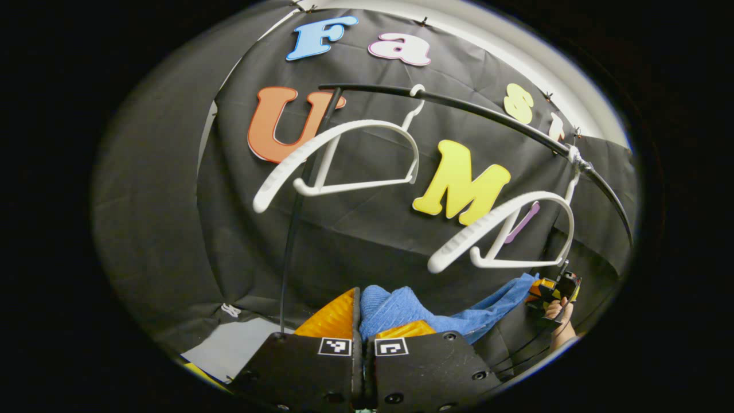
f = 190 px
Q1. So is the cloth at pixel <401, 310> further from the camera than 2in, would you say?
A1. yes

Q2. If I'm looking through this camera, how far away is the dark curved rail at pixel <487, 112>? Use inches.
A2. 5.8in

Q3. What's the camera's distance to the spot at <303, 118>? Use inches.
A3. 19.3in

